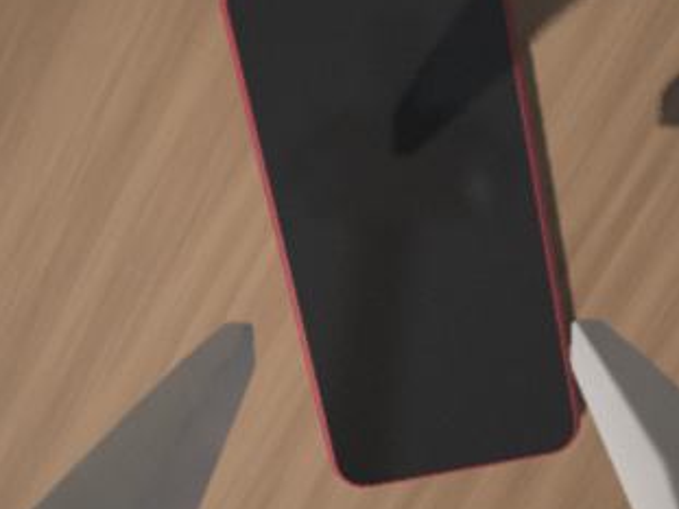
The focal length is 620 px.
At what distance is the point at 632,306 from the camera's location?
174 millimetres

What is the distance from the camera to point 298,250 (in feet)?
0.555

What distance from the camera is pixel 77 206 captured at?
18.0cm

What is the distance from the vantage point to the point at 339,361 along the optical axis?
17.8cm

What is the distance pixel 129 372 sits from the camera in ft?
0.638

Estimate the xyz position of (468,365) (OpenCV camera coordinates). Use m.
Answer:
(0.036, 0.030, 0.175)

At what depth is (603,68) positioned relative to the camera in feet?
0.503

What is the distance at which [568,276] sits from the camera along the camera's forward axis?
0.173 meters

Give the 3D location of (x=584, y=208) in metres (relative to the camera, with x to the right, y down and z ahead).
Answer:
(0.068, -0.013, 0.166)

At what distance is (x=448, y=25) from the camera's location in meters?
0.146
